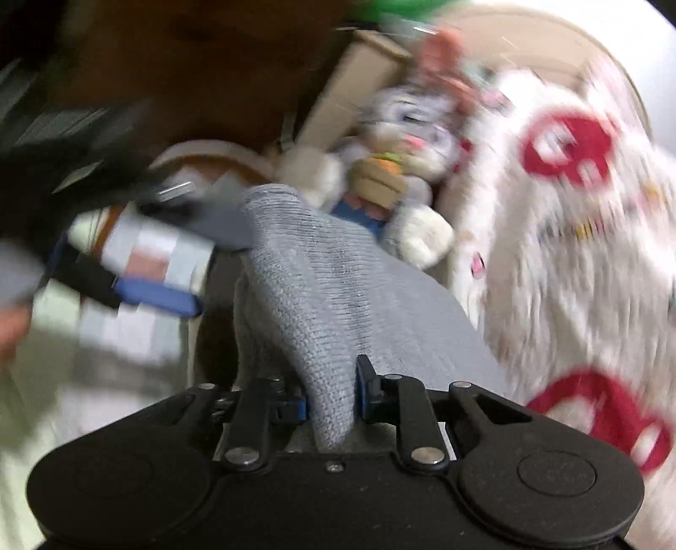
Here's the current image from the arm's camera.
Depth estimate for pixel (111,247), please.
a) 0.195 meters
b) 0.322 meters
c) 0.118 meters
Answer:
b)
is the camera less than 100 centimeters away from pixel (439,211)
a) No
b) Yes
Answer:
b)
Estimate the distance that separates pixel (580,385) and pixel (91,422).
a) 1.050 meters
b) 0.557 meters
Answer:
b)
